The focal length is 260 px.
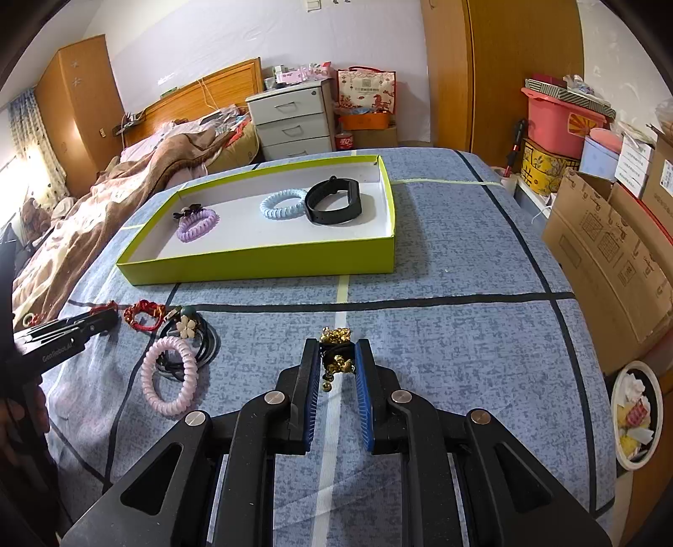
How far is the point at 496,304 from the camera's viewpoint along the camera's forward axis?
0.146 metres

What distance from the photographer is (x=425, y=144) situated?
59.27 inches

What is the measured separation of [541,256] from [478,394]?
0.140 meters

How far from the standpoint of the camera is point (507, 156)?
0.764 metres

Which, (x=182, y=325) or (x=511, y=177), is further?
(x=511, y=177)

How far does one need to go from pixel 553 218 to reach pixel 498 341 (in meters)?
0.575

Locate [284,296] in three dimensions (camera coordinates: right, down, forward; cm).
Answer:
(-3.5, 1.0, 17.9)

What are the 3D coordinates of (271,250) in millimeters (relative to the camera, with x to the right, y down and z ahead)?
(-42, -22, 170)

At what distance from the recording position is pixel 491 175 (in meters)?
0.261

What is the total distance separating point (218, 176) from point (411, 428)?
440 millimetres

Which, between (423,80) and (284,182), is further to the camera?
(423,80)

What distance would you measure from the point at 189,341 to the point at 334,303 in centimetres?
10.9

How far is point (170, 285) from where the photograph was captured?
0.210m

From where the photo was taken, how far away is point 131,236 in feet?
1.014

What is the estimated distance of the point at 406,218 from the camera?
0.221 metres

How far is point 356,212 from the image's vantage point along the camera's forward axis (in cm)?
22.2

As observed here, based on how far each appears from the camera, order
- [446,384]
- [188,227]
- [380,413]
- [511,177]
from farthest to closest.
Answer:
[511,177]
[188,227]
[446,384]
[380,413]

